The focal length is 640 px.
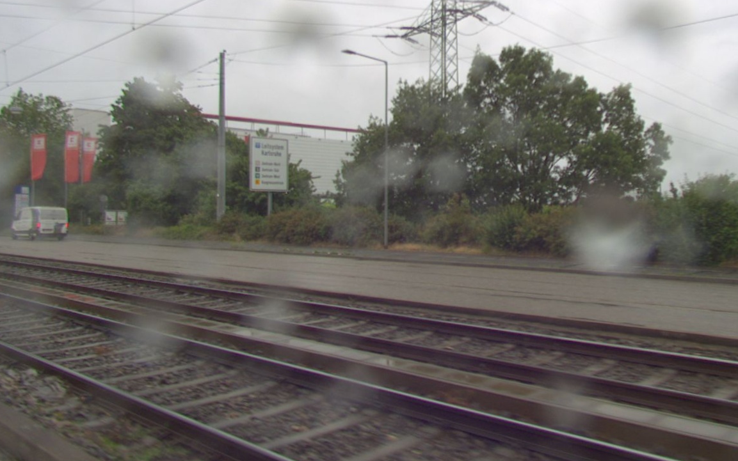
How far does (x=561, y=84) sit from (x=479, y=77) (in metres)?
4.55

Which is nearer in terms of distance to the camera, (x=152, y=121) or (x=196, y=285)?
(x=196, y=285)

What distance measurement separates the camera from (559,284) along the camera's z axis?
15618 millimetres

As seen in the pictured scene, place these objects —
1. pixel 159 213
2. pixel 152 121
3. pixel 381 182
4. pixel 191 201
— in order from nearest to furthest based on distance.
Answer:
pixel 381 182
pixel 159 213
pixel 191 201
pixel 152 121

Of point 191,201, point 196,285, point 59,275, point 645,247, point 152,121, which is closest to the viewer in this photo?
point 196,285

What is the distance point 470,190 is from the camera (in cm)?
3264

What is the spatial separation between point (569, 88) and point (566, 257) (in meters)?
13.2

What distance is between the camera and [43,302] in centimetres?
1280

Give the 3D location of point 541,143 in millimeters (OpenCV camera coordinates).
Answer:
(9092, -4458, 32765)

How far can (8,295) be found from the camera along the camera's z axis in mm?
14305

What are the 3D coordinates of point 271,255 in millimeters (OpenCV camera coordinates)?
(-4464, 1103, 30181)

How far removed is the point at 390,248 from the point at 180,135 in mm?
34110

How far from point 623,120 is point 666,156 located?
132 inches

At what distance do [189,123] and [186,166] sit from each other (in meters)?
11.8

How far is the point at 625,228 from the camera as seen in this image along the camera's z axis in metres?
21.0

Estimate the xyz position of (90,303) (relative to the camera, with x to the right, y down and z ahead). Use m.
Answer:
(-4.80, 1.22, 11.61)

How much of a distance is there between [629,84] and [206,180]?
29402mm

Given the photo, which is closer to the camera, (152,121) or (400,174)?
(400,174)

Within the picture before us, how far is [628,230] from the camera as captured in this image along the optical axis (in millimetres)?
20978

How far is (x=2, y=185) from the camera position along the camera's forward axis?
74560 millimetres

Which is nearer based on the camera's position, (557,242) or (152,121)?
(557,242)

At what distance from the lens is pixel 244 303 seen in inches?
480

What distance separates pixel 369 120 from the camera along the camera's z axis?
1582 inches
